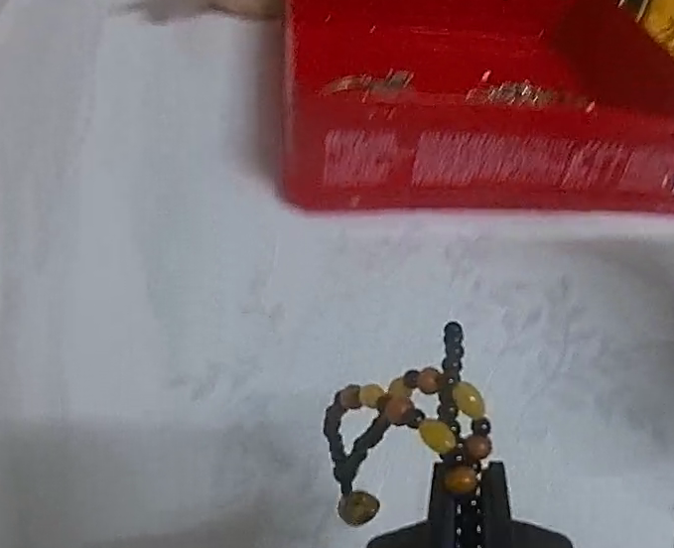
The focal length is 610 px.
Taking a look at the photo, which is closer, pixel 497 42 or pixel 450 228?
pixel 450 228

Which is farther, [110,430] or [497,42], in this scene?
[497,42]

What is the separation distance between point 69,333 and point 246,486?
10.8 centimetres

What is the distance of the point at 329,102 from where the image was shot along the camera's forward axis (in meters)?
0.263

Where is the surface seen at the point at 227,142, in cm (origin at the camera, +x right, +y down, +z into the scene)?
(-6.5, -7.6, 34.6)

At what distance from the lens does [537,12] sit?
461 millimetres

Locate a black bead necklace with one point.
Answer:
(465,469)

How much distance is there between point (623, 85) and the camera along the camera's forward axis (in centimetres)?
39.9

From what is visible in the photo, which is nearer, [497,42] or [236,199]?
[236,199]

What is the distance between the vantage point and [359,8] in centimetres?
45.3

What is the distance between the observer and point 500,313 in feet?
0.878

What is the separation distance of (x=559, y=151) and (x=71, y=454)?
0.862 feet

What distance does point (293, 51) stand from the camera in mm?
294

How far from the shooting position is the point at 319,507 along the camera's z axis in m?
0.203

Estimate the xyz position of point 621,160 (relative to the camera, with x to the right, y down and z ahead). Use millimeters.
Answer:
(149, -64, 298)

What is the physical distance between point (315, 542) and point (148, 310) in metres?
0.125

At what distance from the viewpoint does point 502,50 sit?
464 mm

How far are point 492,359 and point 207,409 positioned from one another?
0.391ft
